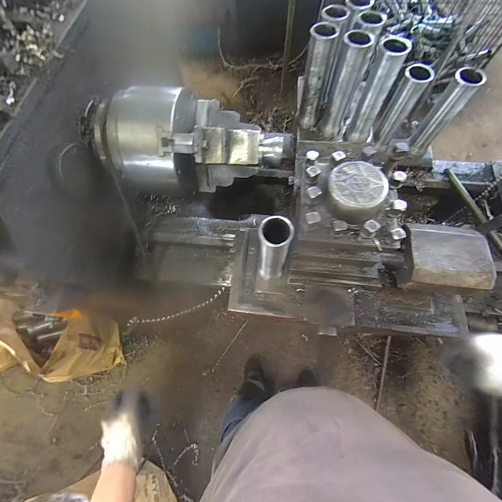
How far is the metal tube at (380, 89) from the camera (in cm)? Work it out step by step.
Opposite edges: (400, 36), (349, 142)
Physical span ≈ 25.0 cm
Span in pixels = √((400 − 349)² + (142 − 36)²) = 118 px
Focal length ≈ 240 px
Depth = focal length × physical span ÷ span in pixels = 240 × 25.0 ÷ 118 = 50.8 cm
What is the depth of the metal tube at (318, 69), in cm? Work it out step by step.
Opposite edges: (327, 21), (301, 129)
Physical span ≈ 24.4 cm
Span in pixels = √((327 − 301)² + (129 − 21)²) = 111 px
Depth = focal length × physical span ÷ span in pixels = 240 × 24.4 ÷ 111 = 52.8 cm
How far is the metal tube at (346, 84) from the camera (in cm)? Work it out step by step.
Opposite edges: (362, 30), (329, 139)
Physical span ≈ 24.6 cm
Span in pixels = √((362 − 329)² + (139 − 30)²) = 114 px
Depth = focal length × physical span ÷ span in pixels = 240 × 24.6 ÷ 114 = 51.8 cm
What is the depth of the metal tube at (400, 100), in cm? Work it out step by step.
Opposite edges: (430, 67), (375, 147)
Physical span ≈ 22.3 cm
Span in pixels = √((430 − 375)² + (147 − 67)²) = 97 px
Depth = focal length × physical span ÷ span in pixels = 240 × 22.3 ÷ 97 = 55.2 cm
